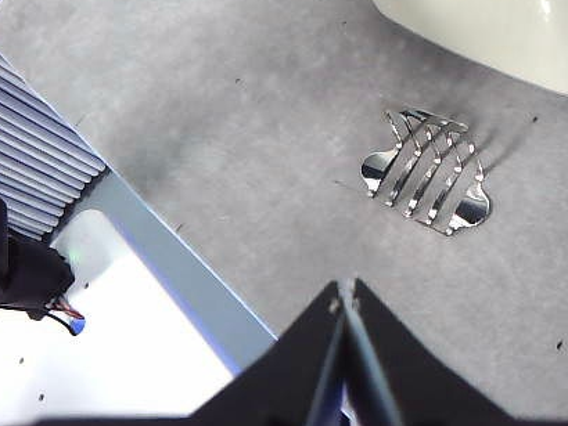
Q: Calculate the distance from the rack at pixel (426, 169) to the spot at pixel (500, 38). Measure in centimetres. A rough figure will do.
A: 12cm
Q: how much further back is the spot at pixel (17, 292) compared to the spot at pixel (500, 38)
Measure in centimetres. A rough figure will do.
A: 17cm
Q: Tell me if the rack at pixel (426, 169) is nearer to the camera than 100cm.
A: yes
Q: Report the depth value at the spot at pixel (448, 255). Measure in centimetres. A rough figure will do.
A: 45cm
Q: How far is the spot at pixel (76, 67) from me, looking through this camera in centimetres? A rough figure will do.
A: 76cm
